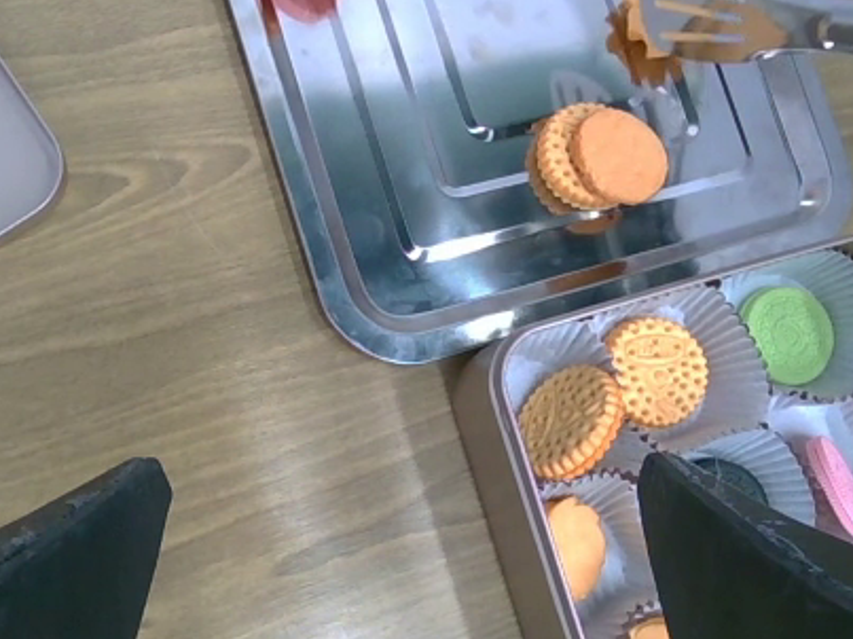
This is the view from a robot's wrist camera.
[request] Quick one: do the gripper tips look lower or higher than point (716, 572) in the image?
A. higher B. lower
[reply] A
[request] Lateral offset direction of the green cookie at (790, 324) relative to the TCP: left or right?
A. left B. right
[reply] B
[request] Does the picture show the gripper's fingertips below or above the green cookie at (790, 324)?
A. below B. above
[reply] A
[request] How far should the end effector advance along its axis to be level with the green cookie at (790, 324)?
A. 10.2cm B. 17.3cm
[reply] B
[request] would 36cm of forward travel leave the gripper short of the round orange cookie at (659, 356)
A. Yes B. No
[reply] B
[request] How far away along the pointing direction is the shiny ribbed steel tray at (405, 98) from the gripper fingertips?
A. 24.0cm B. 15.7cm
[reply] A
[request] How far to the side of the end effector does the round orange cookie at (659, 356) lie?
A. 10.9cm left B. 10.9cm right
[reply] B
